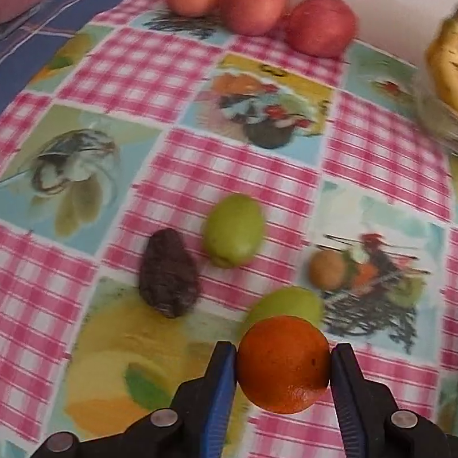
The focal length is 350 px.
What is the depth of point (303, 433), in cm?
19.5
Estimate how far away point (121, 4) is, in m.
0.323
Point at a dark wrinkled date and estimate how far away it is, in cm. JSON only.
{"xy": [169, 280], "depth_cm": 18.2}
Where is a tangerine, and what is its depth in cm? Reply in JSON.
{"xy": [284, 356], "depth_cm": 11.7}
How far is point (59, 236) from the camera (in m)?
0.204
